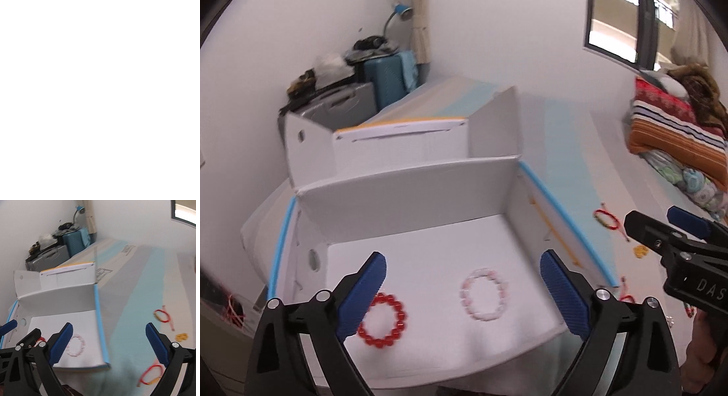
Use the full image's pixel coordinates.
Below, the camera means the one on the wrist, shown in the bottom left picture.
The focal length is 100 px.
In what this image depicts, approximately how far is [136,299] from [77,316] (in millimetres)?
251

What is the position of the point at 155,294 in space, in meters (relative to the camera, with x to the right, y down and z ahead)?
(0.271, -0.019, 0.409)

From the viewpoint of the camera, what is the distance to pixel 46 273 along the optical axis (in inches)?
20.29

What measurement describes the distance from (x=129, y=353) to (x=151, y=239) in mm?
1175

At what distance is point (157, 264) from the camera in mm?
638

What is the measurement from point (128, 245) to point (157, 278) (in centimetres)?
66.6

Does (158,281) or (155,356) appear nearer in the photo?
(155,356)

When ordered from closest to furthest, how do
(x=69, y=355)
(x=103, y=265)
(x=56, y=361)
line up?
(x=56, y=361) → (x=69, y=355) → (x=103, y=265)

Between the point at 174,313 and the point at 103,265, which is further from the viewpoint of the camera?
the point at 103,265

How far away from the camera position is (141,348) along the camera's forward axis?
0.805 ft

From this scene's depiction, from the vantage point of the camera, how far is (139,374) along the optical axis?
0.189 m

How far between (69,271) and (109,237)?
0.959 metres

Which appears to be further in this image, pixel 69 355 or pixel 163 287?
pixel 163 287

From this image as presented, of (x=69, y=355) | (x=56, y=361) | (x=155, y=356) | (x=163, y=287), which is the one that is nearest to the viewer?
(x=56, y=361)

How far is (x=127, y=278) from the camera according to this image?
0.531m

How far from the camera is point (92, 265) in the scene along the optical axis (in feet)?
1.688

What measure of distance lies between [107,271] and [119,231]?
2.650 ft

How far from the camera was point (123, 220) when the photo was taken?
0.894 m

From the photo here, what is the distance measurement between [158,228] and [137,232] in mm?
261

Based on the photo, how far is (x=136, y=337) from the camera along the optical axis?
0.900 feet

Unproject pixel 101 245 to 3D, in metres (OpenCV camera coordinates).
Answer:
(0.024, -0.592, 1.015)

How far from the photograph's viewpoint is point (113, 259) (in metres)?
0.762

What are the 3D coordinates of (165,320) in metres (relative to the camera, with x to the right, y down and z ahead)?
(0.244, 0.082, 0.292)
